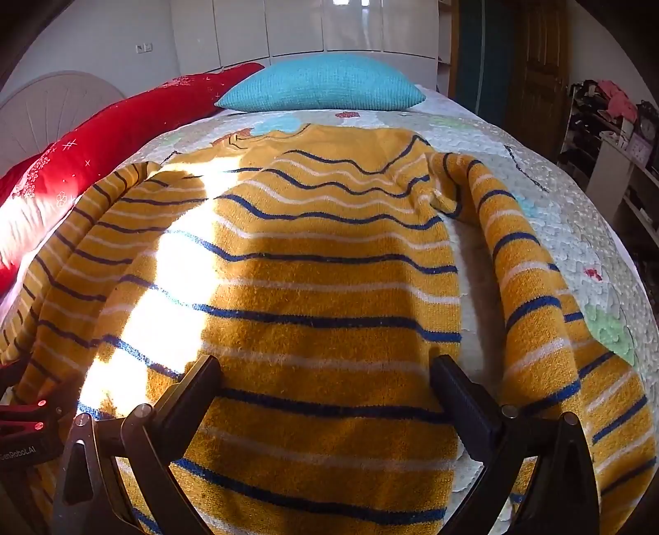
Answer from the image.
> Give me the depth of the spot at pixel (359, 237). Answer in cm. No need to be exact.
Around 15 centimetres
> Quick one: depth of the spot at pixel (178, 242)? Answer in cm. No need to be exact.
Around 14 centimetres
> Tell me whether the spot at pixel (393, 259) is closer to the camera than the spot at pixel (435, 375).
Nope
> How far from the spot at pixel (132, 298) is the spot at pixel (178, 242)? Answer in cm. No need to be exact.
Around 5 centimetres
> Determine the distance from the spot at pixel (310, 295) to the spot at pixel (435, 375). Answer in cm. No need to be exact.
Around 7 centimetres
